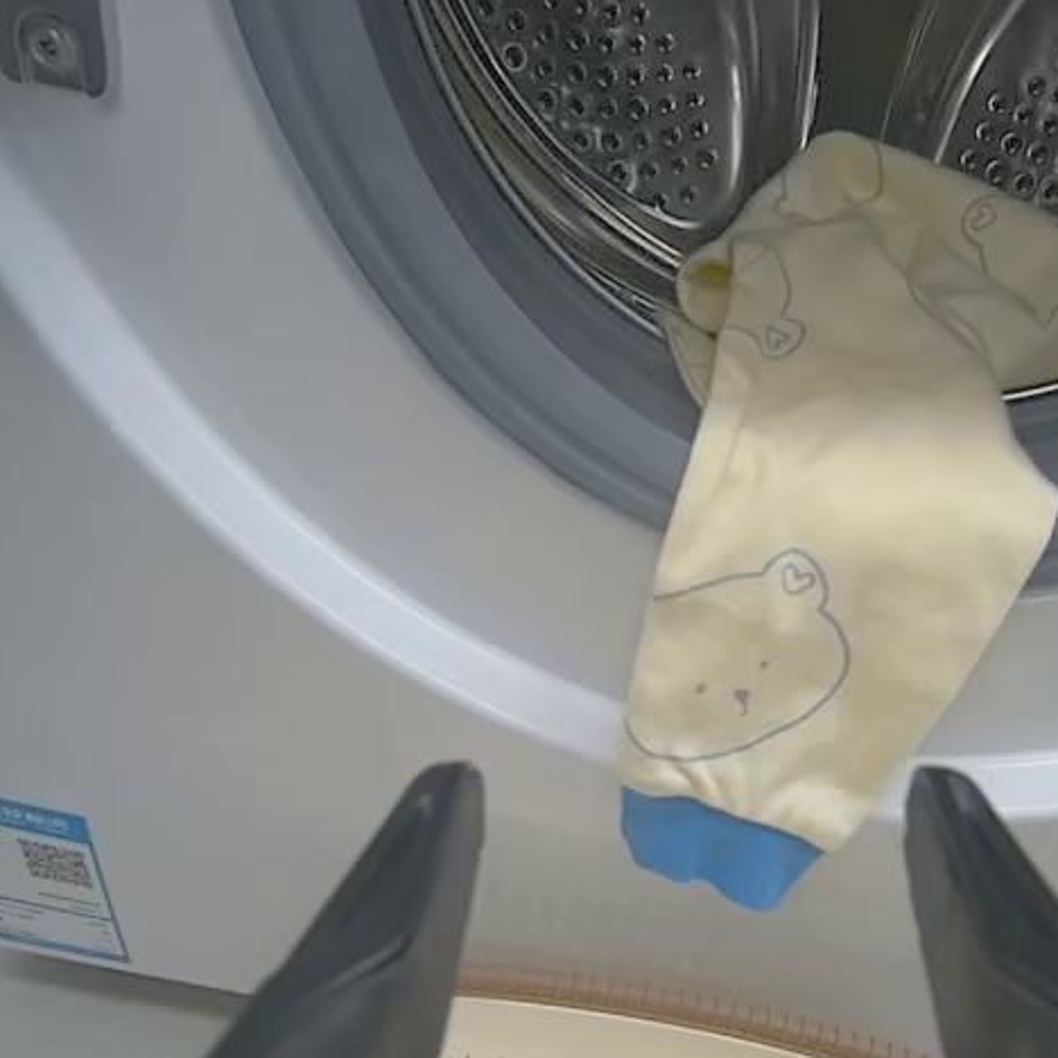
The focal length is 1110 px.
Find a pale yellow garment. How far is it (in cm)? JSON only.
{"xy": [896, 292], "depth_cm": 35.1}
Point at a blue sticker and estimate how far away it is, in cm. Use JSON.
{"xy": [21, 851], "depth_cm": 40.2}
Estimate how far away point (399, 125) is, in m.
0.240
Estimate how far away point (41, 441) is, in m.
0.276
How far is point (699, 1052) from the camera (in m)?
0.406
